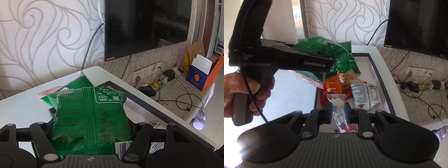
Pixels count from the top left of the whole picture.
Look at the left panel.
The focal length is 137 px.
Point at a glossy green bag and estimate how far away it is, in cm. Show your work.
Location: (92, 116)
Endpoints: (53, 124), (128, 118)
Apparent span = √((128 - 53)² + (124 - 118)²) = 75 px
Physical span ≈ 6.1 cm
Distance from the camera = focal length × physical span / apparent span = 137 × 6.1 / 75 = 11.1 cm
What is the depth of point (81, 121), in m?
0.10
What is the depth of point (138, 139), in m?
0.08
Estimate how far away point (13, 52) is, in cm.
42.1
